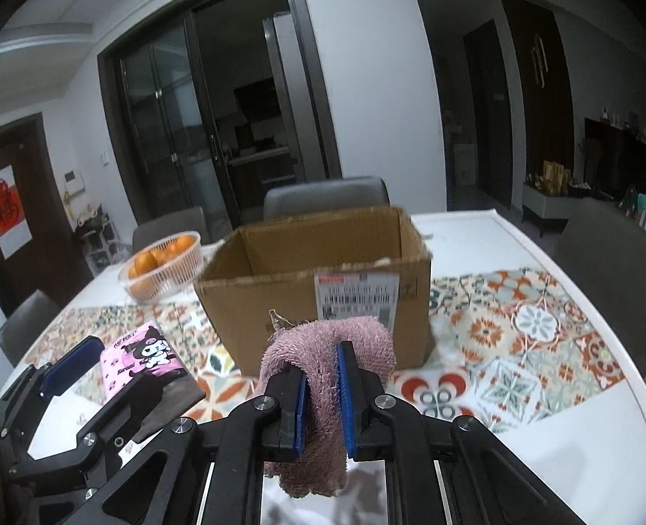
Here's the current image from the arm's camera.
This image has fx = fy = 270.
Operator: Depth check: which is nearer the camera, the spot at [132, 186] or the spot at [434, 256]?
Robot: The spot at [434, 256].
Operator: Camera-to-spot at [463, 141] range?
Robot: About 2.94 m.
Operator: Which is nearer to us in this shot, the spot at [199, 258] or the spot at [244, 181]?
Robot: The spot at [199, 258].
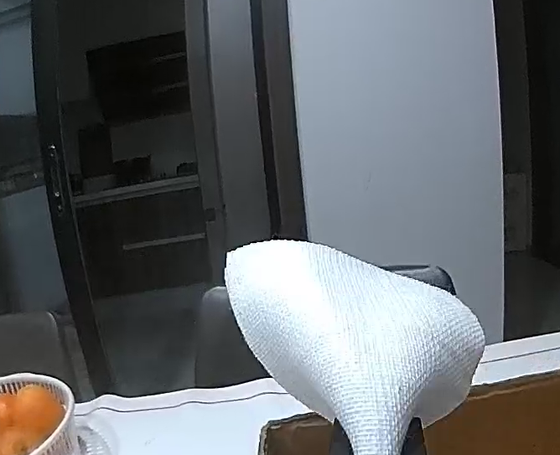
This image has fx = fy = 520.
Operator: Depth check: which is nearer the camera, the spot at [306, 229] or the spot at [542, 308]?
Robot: The spot at [306, 229].
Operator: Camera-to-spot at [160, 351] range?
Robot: About 2.45 m.
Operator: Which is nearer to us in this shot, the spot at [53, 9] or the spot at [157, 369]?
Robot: The spot at [53, 9].
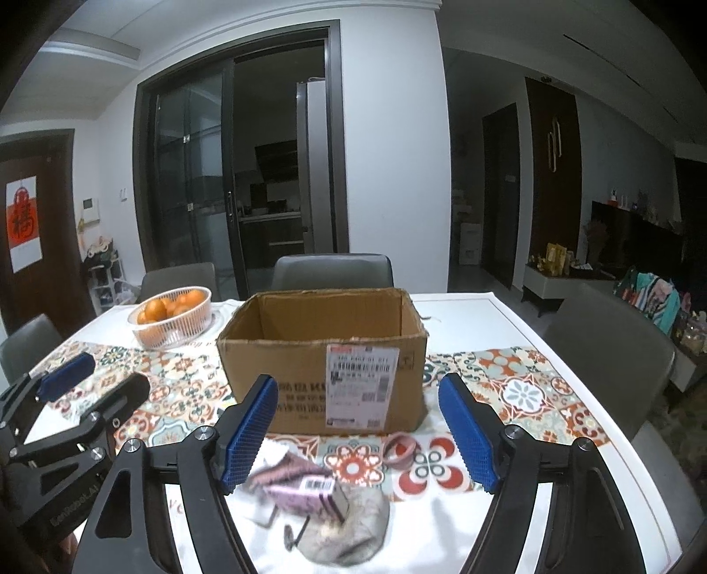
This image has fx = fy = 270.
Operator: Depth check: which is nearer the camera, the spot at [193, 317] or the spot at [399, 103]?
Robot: The spot at [193, 317].
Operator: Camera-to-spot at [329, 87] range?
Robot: About 1.17 m.
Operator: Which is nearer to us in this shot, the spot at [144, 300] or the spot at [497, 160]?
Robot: The spot at [144, 300].
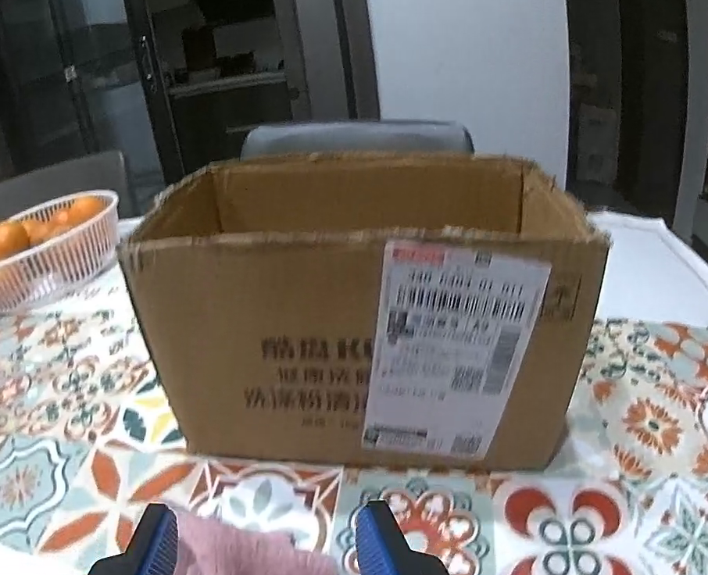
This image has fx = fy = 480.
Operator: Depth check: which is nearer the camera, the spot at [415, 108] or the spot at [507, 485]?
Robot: The spot at [507, 485].
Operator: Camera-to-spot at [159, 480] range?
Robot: About 0.27 m.
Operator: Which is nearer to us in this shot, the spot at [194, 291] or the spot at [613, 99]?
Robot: The spot at [194, 291].
